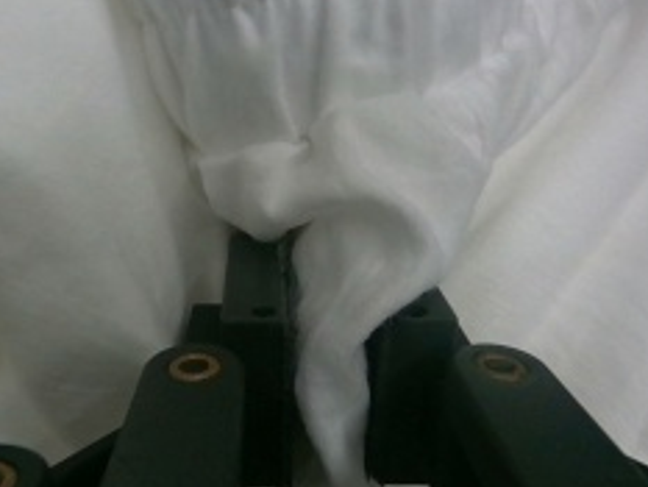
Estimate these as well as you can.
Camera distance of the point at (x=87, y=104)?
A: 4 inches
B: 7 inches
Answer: A
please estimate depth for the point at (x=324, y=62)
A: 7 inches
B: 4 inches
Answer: B
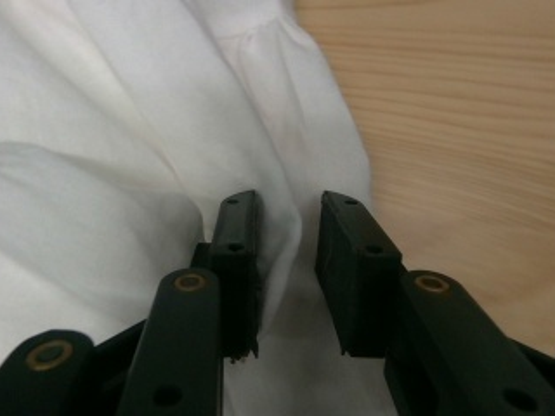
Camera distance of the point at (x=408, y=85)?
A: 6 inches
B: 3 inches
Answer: A
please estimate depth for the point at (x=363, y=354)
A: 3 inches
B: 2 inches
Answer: A
